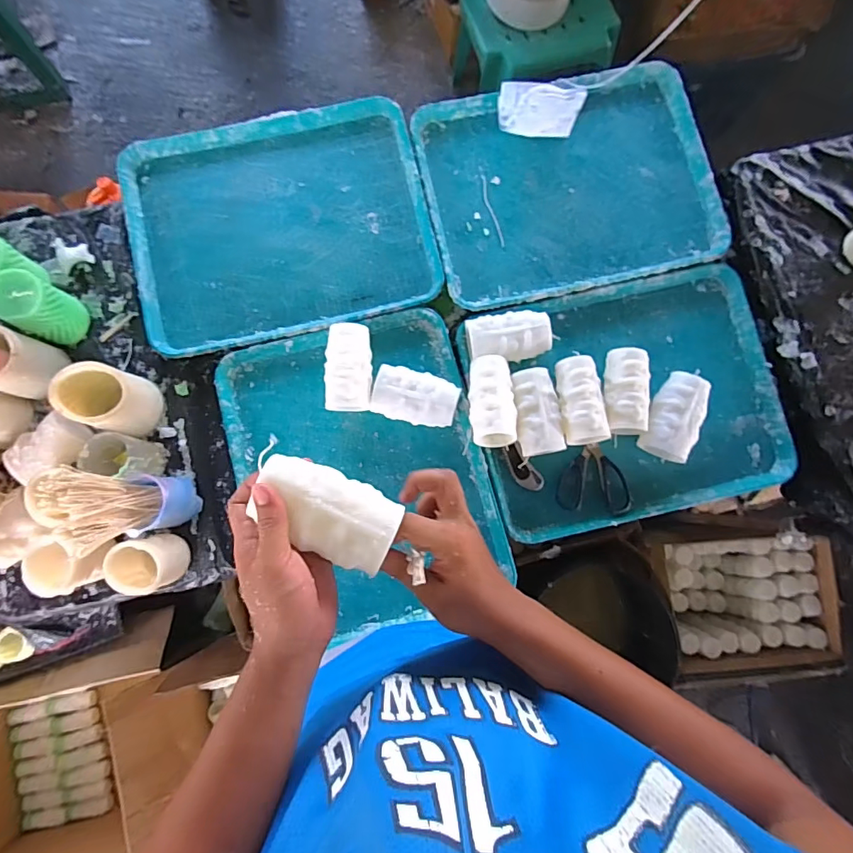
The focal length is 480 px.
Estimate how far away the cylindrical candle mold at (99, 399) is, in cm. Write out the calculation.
Edge pixels: (51, 379), (163, 420)
Actual span ~ 15.8 cm
Span in the image = sqrt((163 - 51)**2 + (420 - 379)**2) = 119 px
Distance = focal length * actual span / span in the image = 480 * 15.8 / 119 = 63.7 cm
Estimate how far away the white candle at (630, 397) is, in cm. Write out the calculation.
Edge pixels: (627, 347), (625, 435)
Actual span ~ 12.7 cm
Span in the image = sqrt((627 - 625)**2 + (435 - 347)**2) = 88 px
Distance = focal length * actual span / span in the image = 480 * 12.7 / 88 = 69.3 cm
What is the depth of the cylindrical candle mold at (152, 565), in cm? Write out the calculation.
Edge pixels: (102, 574), (190, 557)
Actual span ~ 11.7 cm
Span in the image = sqrt((190 - 102)**2 + (574 - 557)**2) = 90 px
Distance = focal length * actual span / span in the image = 480 * 11.7 / 90 = 62.4 cm
